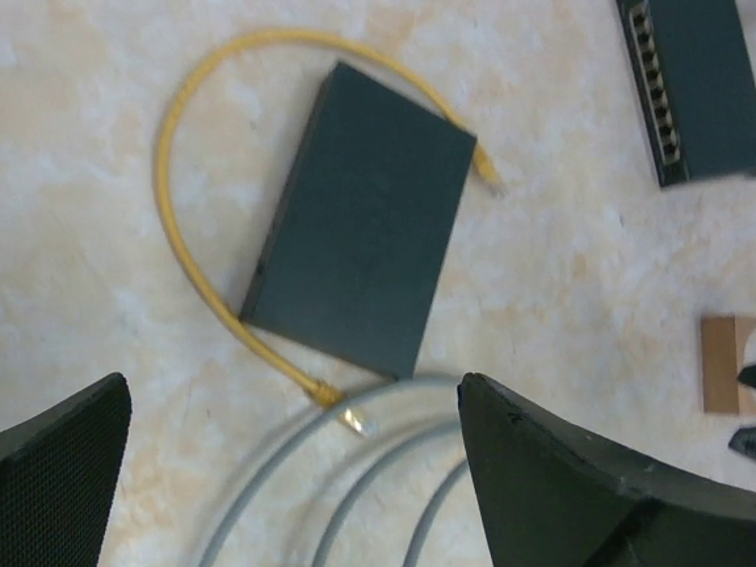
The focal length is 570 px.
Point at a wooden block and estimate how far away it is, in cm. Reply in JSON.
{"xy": [725, 328], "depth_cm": 42.1}
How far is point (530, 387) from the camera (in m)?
0.376
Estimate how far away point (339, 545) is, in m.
0.320
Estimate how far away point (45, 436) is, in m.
0.100
